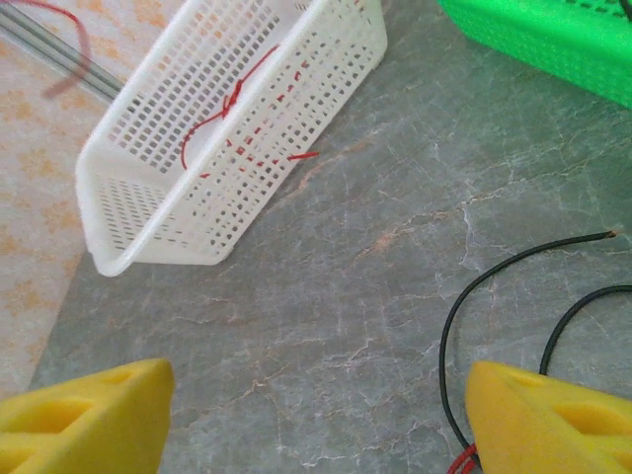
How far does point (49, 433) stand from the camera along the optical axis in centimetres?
6.4

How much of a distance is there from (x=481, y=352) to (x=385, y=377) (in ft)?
0.203

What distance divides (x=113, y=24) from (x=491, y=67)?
58.8 cm

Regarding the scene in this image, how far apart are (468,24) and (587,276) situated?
18.6 centimetres

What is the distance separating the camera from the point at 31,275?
0.623 m

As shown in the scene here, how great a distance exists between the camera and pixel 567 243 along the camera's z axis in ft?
0.693

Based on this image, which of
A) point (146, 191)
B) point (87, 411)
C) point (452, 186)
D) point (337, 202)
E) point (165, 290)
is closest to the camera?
point (87, 411)

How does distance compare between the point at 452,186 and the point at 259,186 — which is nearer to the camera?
the point at 452,186

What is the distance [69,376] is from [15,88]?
475mm

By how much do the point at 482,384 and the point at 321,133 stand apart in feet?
1.048

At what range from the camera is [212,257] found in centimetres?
36.7

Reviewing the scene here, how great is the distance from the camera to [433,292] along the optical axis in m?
0.249

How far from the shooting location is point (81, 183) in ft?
1.374

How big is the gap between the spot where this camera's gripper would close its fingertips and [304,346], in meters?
0.205

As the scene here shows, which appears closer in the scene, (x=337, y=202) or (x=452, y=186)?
(x=452, y=186)

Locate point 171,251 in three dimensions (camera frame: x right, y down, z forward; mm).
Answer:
(-125, 15, 324)

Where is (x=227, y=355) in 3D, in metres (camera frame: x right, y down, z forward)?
(-0.081, 0.107, 0.336)

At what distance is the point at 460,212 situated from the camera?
0.259m

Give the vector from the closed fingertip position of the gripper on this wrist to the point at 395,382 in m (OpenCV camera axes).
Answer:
(0.047, 0.058, 0.148)

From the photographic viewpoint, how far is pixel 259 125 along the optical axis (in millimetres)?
301

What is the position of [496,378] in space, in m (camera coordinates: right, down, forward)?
(0.037, 0.030, 0.080)

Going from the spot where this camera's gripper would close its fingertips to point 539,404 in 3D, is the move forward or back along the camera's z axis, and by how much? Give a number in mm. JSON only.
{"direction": "back", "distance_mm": 25}

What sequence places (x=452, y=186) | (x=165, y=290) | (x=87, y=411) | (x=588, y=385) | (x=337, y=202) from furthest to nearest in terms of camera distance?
1. (x=165, y=290)
2. (x=337, y=202)
3. (x=452, y=186)
4. (x=588, y=385)
5. (x=87, y=411)

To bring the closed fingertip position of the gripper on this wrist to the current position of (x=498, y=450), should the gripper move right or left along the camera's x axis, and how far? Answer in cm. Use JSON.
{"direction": "right", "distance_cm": 3.6}

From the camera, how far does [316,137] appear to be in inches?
14.27

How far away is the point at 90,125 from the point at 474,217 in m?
0.724

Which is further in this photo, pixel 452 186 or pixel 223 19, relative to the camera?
pixel 223 19
